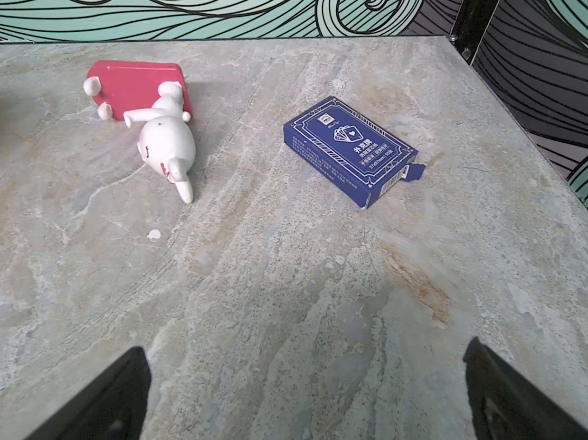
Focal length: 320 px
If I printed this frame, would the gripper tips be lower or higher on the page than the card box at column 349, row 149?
lower
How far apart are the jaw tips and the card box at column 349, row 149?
7.0 inches
